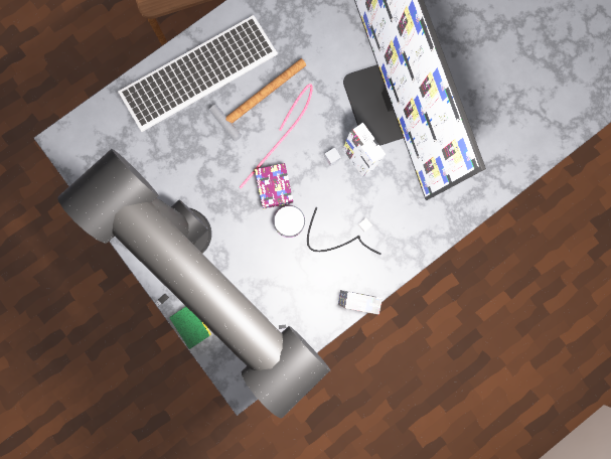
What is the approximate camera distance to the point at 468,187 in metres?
1.362

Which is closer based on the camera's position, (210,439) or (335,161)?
(335,161)

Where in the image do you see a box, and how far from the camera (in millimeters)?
(274, 185), 1305 millimeters

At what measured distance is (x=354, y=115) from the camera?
4.464ft

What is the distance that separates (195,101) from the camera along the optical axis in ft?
4.445

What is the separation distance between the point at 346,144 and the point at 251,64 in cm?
35.5

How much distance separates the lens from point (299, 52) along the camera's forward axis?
138.0cm

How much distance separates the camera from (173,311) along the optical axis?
4.272ft

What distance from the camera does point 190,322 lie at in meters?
1.272

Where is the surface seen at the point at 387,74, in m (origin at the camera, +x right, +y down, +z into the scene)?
(0.204, -0.388, 1.240)

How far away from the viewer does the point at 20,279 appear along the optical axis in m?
2.177

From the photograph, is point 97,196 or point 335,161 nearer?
point 97,196

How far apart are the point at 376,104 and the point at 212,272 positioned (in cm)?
77.8

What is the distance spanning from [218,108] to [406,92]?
50.7 centimetres

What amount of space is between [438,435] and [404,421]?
16.1 cm

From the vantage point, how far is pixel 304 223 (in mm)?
1304

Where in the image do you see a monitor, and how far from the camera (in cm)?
(407, 69), 109.6 cm

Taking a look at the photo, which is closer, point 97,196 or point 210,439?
point 97,196

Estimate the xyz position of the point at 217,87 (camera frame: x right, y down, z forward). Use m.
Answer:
(-0.243, -0.394, 1.352)
